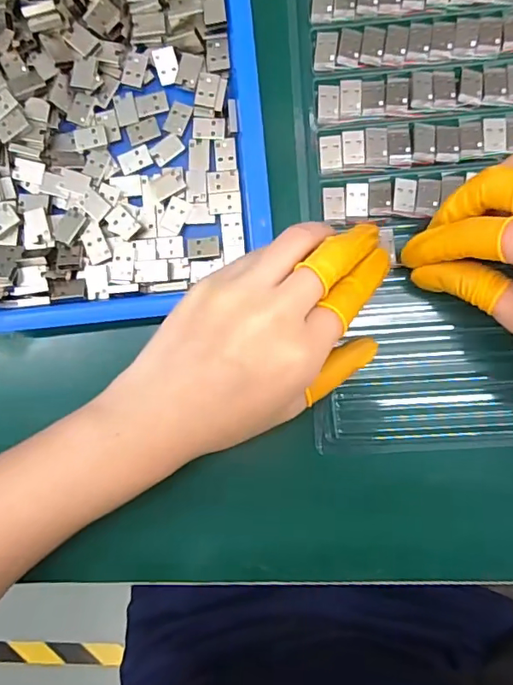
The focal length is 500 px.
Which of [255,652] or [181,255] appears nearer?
[181,255]

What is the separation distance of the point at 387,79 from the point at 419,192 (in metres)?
0.06

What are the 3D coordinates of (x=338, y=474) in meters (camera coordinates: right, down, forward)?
(0.045, 0.073, 0.276)

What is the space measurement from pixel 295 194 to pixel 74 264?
12.7 cm

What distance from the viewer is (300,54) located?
27.9 centimetres

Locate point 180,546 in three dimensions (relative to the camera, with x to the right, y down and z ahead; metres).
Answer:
(-0.041, 0.111, 0.273)

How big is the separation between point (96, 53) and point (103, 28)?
0.01 m

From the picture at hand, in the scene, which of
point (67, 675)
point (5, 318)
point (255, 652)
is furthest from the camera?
point (67, 675)

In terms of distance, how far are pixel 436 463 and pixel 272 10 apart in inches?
10.55

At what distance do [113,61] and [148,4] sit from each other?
3.4 cm

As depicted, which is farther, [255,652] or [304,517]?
[255,652]

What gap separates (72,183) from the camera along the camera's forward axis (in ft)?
0.89

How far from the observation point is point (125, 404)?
224 mm

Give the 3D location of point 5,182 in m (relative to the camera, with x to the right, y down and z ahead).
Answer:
(-0.140, -0.089, 0.281)

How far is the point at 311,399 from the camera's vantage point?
249 mm

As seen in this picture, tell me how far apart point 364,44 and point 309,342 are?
172 mm

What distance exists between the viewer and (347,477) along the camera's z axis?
276 millimetres

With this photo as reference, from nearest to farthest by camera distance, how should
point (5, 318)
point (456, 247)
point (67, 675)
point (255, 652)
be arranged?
1. point (456, 247)
2. point (5, 318)
3. point (255, 652)
4. point (67, 675)

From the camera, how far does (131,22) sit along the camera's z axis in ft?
0.89

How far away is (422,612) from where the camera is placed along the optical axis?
0.40 metres

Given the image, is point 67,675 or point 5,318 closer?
point 5,318

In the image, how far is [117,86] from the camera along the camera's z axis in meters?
0.28

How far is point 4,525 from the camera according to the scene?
243 millimetres
